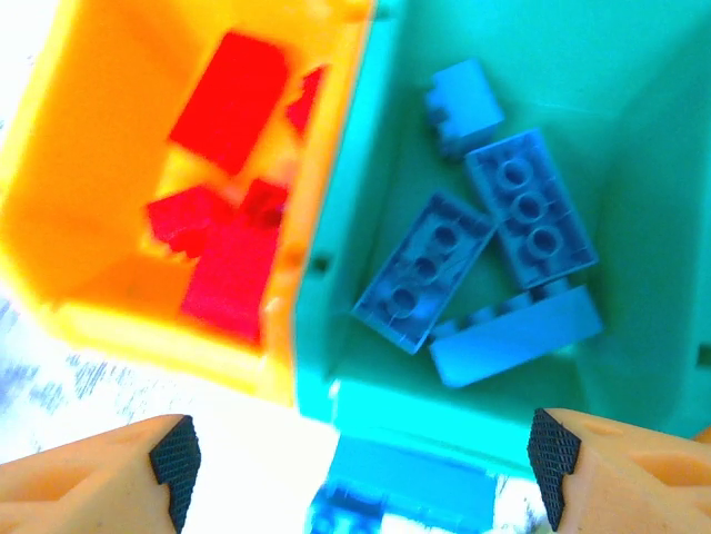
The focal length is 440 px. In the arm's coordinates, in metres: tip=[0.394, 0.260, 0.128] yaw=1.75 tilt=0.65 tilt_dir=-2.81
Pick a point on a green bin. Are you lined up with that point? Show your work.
Green bin: at (622, 134)
Spot straight below the gripper: (383, 401)
Offset right in the picture ≈ 0.108 m
Offset up in the picture ≈ 0.110 m
Picture right, in the arm's axes = (cos(yaw), sin(yaw)) = (cos(1.75), sin(1.75)) = (-0.178, 0.984)
Picture up, in the arm's axes = (-sin(yaw), cos(yaw)) = (-0.984, -0.178)
Move = offset right × picture right + offset up × picture up = 0.108 × (-0.178, 0.984) + 0.110 × (-0.984, -0.178) = (-0.127, 0.087) m
Goal = tip + move = (0.394, 0.260) + (-0.127, 0.087) = (0.267, 0.347) m
Length of the move = √((-0.127)² + 0.087²) = 0.154 m
Lined up (within 0.02 m)? 0.154 ≥ 0.02, so no
